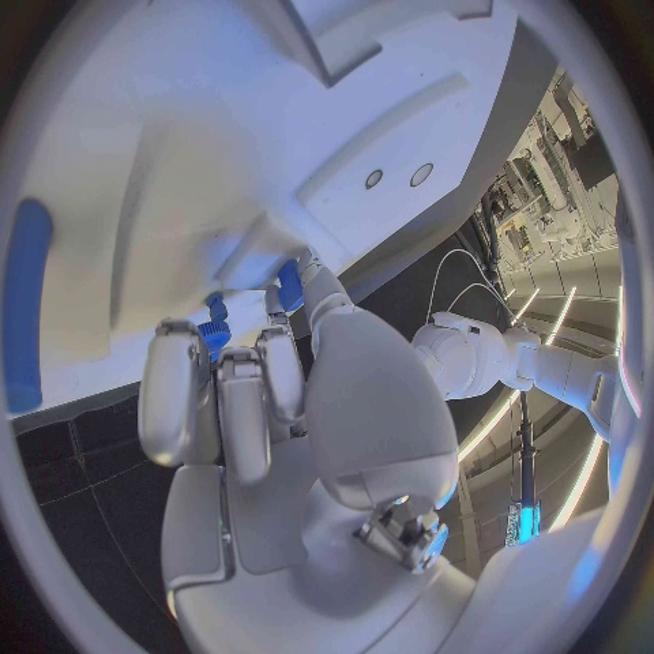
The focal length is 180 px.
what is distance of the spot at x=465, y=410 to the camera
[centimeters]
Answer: 95.1 cm.
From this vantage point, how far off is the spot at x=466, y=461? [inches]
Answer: 78.0 in.
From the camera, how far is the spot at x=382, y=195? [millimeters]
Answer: 114 mm.
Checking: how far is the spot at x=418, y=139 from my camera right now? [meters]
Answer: 0.075 m.
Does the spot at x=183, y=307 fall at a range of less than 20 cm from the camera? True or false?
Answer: True.
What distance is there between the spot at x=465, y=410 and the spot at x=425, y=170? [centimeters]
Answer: 133.4 cm.
